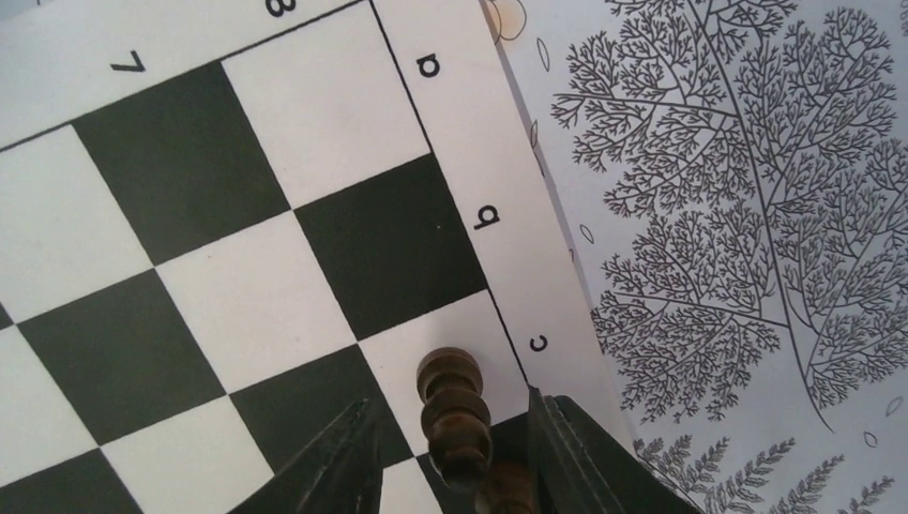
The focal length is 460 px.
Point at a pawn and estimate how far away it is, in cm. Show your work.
Pixel: (455, 417)
Edges: (421, 423), (489, 416)
Size in the image = √((489 - 421)² + (423 - 416)²) = 68 px
Physical size ≈ 1.5 cm
Distance = focal length · physical size / size in the image = 460 · 1.5 / 68 = 10.1 cm
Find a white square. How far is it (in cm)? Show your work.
Pixel: (329, 109)
Edges: (294, 31), (358, 181)
Size in the image = √((358 - 294)² + (181 - 31)²) = 163 px
Physical size ≈ 3.6 cm
Distance = focal length · physical size / size in the image = 460 · 3.6 / 163 = 10.2 cm
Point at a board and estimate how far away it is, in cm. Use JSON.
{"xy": [278, 225], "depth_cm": 11.2}
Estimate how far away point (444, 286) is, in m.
0.12
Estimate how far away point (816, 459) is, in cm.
13.9
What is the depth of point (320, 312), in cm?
11.7
